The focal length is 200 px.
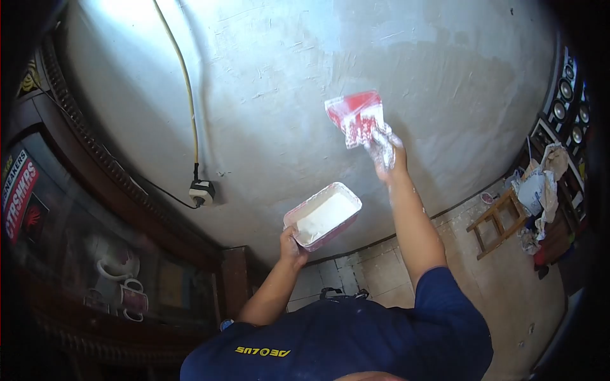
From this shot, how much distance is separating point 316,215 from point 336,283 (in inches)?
41.52

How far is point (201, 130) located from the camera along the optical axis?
1.396ft

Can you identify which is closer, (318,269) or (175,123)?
(175,123)

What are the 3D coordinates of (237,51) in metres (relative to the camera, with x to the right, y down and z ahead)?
(-0.132, -0.272, 0.313)

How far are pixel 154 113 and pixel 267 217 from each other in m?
0.568

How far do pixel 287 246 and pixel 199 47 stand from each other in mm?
481

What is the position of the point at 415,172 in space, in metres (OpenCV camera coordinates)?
(0.506, -0.057, 0.768)

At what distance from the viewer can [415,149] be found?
666 mm

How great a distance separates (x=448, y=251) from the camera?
134.9 cm

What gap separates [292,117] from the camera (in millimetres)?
467

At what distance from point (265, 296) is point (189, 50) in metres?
0.561

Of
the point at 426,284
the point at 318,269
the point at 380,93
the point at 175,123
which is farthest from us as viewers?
the point at 318,269

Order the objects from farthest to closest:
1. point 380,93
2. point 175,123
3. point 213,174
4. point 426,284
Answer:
point 213,174
point 380,93
point 175,123
point 426,284

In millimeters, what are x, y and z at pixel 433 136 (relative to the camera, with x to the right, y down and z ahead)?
(534, -199, 649)

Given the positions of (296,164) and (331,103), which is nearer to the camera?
(331,103)

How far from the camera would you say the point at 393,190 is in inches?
14.52

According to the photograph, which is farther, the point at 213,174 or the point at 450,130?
the point at 450,130

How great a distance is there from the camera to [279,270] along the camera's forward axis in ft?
1.391

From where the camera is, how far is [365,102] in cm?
38.7

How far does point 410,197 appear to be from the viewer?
0.347 m

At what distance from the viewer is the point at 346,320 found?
1.277 ft

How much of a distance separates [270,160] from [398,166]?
1.153ft

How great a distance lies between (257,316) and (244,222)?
474 millimetres
